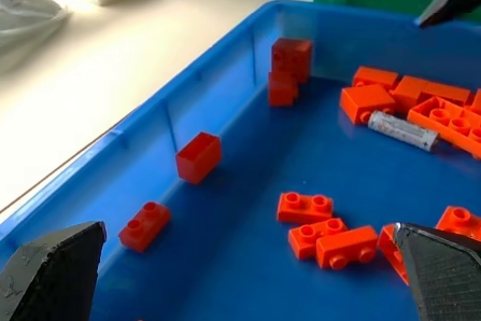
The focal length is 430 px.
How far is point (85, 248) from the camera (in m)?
0.09
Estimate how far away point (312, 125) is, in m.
0.31
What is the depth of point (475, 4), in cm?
22.7
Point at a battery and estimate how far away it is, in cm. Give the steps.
Location: (409, 133)
Edge pixels: (370, 118), (435, 143)
Span in pixels = sqrt((435 - 370)^2 + (143 - 118)^2) = 70 px
Physical span ≈ 4.5 cm
Distance = focal length * physical span / span in pixels = 430 * 4.5 / 70 = 27.6 cm
